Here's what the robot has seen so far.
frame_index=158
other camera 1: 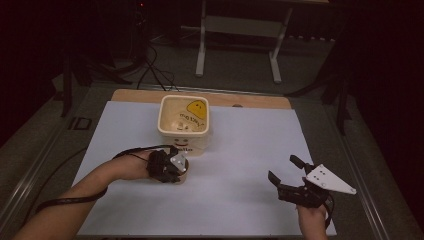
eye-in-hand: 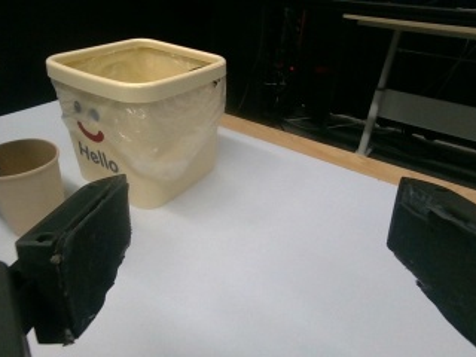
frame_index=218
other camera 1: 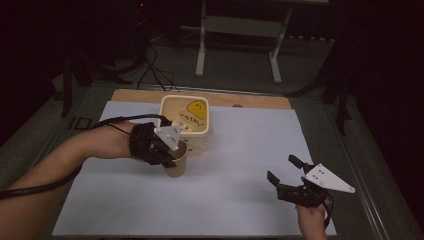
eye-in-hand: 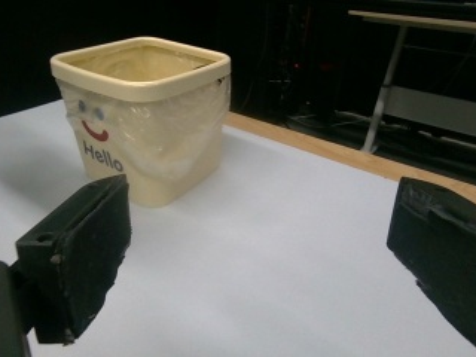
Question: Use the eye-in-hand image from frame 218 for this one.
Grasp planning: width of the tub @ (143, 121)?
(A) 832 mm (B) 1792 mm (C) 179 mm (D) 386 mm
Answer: C

